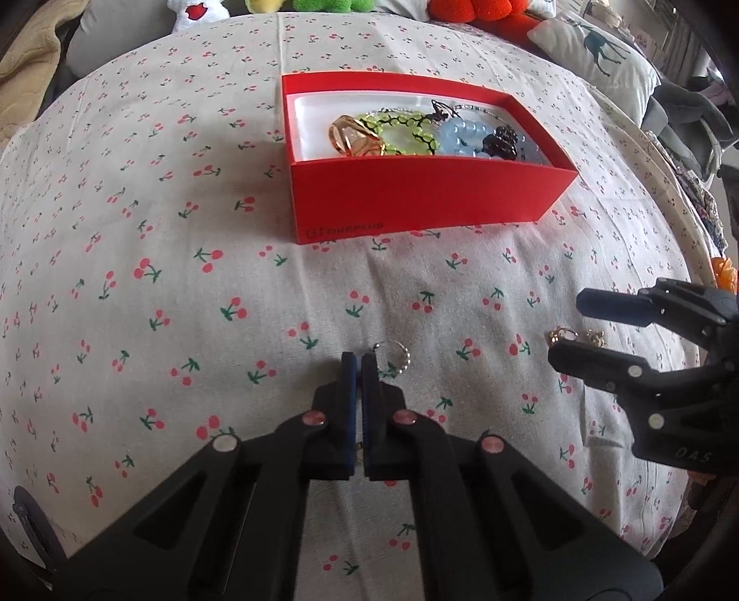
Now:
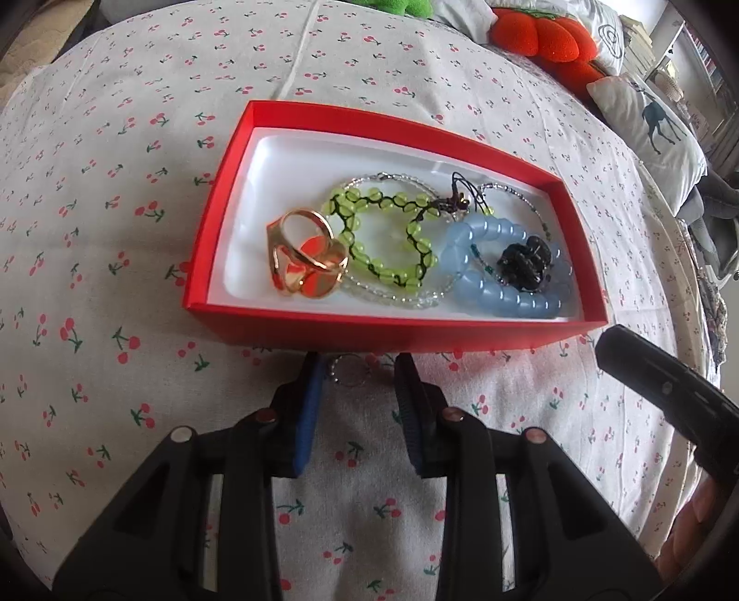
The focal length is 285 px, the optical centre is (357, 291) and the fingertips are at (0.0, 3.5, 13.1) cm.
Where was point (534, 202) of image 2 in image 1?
[495, 113]
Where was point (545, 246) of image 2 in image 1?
[510, 130]
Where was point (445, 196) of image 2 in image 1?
[431, 112]
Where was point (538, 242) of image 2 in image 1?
[505, 129]
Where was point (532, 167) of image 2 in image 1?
[486, 91]
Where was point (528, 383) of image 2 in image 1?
[540, 241]
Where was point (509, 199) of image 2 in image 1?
[476, 114]
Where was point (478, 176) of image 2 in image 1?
[450, 102]
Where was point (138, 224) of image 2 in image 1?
[199, 181]
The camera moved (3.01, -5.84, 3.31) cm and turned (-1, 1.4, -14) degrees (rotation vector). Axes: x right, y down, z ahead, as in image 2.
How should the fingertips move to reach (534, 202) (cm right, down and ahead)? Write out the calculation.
Same point in image 1: (495, 113)
Lens distortion: too large to triangulate
Depth by eye ≈ 13.5 cm
Right of the camera ≈ 10.2 cm
Down from the camera ≈ -5.1 cm
Offset = (right, down, depth) - fingertips = (10.2, -5.1, 13.5) - (0.0, 3.5, 13.1) = (10.2, -8.6, 0.4) cm
Is that point where the fingertips would close? no
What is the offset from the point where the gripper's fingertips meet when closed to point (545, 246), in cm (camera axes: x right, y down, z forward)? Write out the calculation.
Same point in image 1: (510, 130)
Lens distortion: too large to triangulate
Depth by eye ≈ 11.1 cm
Right of the camera ≈ 8.8 cm
Down from the camera ≈ -2.1 cm
Offset = (right, down, depth) - fingertips = (8.8, -2.1, 11.1) - (0.0, 3.5, 13.1) = (8.8, -5.6, -2.0) cm
Is that point where the fingertips would close? no
